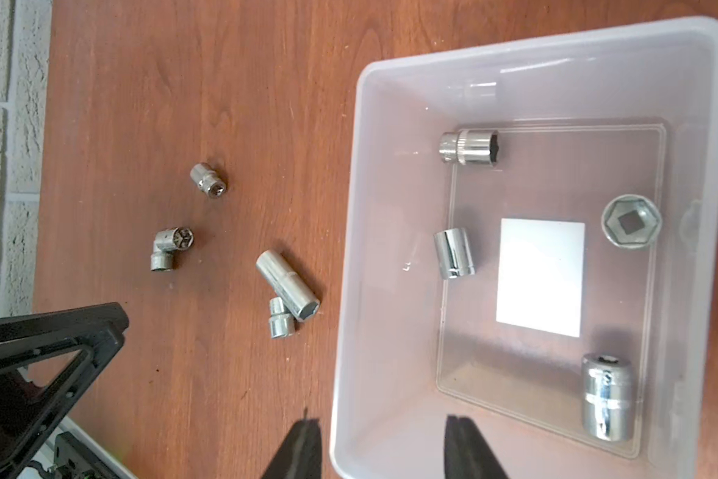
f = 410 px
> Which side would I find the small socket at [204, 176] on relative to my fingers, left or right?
left
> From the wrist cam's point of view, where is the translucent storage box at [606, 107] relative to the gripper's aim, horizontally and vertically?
right by 3.3 inches, up by 2.0 inches
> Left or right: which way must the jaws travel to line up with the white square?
right
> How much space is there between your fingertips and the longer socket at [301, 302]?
6.4 inches
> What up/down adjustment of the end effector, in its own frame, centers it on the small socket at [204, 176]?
down by 1.1 inches
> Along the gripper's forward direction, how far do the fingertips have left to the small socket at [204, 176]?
8.8 inches
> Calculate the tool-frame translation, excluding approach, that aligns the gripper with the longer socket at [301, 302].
left by 2.1 inches, down by 2.7 inches
